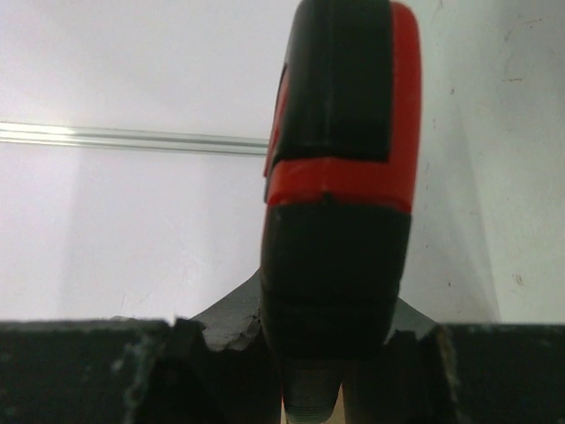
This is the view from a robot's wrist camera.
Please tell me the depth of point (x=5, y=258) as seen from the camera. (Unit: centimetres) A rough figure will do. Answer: 73 cm
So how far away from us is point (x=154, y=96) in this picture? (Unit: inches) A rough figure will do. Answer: 27 in
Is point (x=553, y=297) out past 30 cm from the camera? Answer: no
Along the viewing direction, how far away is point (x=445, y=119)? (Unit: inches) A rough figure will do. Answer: 10 in
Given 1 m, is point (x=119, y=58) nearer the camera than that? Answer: yes
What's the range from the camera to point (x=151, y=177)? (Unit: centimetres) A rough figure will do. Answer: 81 cm
